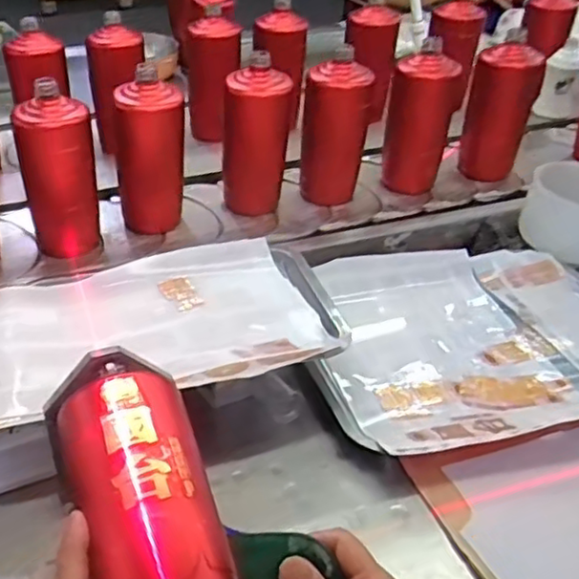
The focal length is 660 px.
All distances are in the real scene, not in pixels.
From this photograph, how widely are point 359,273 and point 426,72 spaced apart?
0.282m

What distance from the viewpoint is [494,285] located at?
805 mm

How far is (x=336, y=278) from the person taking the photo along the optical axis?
0.778 m

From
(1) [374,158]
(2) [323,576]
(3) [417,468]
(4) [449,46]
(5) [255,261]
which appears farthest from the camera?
(4) [449,46]

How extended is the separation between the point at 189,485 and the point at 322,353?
0.217 meters

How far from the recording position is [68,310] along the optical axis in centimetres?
62.0

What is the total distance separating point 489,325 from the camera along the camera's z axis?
2.416 feet

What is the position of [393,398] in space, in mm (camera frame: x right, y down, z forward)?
(94, 102, 621)

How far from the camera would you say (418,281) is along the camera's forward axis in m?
0.782

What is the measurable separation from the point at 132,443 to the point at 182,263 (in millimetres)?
348

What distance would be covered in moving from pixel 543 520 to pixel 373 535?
0.445 ft

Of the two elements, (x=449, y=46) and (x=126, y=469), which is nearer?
(x=126, y=469)

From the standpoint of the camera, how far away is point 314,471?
0.555 metres

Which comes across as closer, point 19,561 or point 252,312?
point 19,561

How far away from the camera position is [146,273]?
2.256ft

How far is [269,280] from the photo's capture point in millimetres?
689

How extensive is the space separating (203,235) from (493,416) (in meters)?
0.400

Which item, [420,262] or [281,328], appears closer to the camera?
[281,328]

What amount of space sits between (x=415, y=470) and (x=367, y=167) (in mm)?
533

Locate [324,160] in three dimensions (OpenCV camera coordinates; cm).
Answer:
(4.3, -16.7, 86.9)

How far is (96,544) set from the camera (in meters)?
0.358

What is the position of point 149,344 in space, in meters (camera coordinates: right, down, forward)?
(-0.129, 0.050, 0.590)

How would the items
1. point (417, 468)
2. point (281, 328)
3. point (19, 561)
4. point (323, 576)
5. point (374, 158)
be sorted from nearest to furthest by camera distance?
point (323, 576) < point (19, 561) < point (417, 468) < point (281, 328) < point (374, 158)
